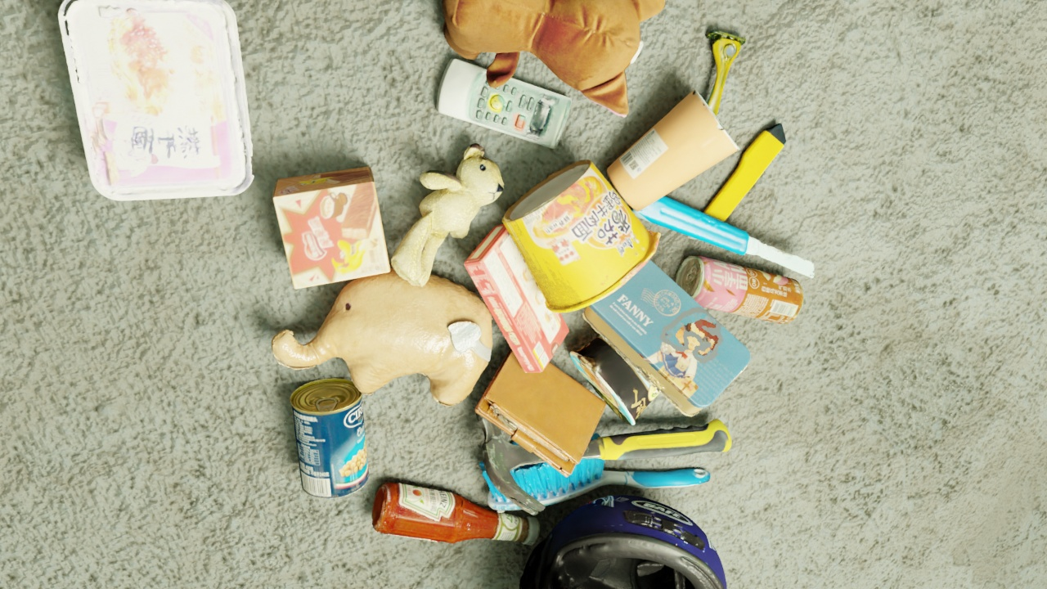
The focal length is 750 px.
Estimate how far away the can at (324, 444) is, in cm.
81.9
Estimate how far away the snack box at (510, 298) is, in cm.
81.9
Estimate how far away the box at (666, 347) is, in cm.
79.8
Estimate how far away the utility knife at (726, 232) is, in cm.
86.1
